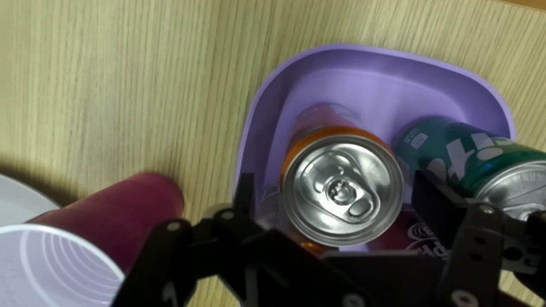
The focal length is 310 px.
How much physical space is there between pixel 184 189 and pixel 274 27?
150 millimetres

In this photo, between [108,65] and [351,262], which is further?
[108,65]

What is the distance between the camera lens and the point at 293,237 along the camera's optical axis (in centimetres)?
15.5

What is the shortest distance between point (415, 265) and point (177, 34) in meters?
0.216

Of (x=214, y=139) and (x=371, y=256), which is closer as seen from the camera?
(x=371, y=256)

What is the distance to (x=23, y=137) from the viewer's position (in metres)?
0.260

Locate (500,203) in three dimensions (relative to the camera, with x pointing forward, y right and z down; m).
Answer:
(0.137, 0.099, 0.022)

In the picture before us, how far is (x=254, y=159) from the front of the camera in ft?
0.800

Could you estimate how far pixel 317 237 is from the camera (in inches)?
5.83

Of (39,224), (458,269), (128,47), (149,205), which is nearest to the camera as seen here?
(458,269)

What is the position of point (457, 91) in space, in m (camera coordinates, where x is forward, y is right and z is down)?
(0.227, 0.132, -0.045)

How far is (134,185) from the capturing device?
0.745ft

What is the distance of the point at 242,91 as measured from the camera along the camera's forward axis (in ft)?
0.789

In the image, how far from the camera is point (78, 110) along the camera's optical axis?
9.88 inches

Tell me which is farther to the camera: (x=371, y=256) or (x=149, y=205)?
(x=149, y=205)

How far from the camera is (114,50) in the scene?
9.32 inches

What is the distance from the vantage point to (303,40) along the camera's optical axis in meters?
0.228

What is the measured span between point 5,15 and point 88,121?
95mm

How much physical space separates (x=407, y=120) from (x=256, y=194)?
5.13 inches

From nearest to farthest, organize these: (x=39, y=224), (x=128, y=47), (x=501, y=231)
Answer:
(x=501, y=231), (x=39, y=224), (x=128, y=47)

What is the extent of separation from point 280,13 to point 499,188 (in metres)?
0.173

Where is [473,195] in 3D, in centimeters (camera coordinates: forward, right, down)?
(14.1, 9.0, 1.9)

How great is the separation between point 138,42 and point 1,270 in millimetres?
167
